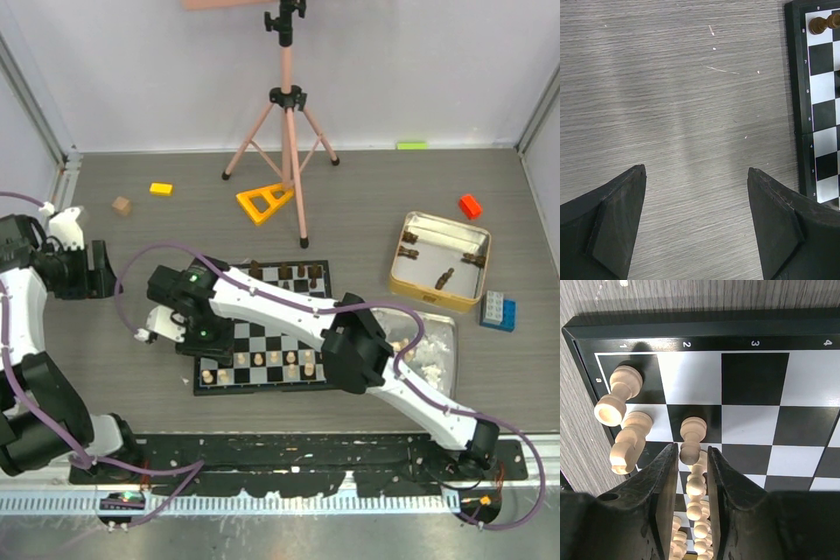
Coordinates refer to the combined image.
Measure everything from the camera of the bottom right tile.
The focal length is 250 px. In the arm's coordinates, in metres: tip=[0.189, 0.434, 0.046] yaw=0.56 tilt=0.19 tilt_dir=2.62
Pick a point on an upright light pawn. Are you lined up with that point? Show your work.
Upright light pawn: pixel (692, 433)
Where the gripper would land: (690, 449)
Gap right in the image ~ 0.001 m
Gap up in the image ~ 0.009 m
Image right, in the arm's axes = (cos(yaw), sin(yaw)) = (cos(0.56), sin(0.56)) = (0.847, 0.531)
Image up, in the arm's axes = (-sin(yaw), cos(yaw)) = (-0.531, 0.847)
Move = gap right * image right + gap up * image up = 0.001 * (0.847, 0.531) + 0.009 * (-0.531, 0.847) = (-0.004, 0.008) m
Target = tip + move = (0.189, 0.434) + (-0.004, 0.008) = (0.185, 0.442) m
Length of the move = sqrt((-0.004)**2 + 0.008**2) = 0.009 m
Lined up (within 0.02 m)? 0.009 < 0.02, so yes
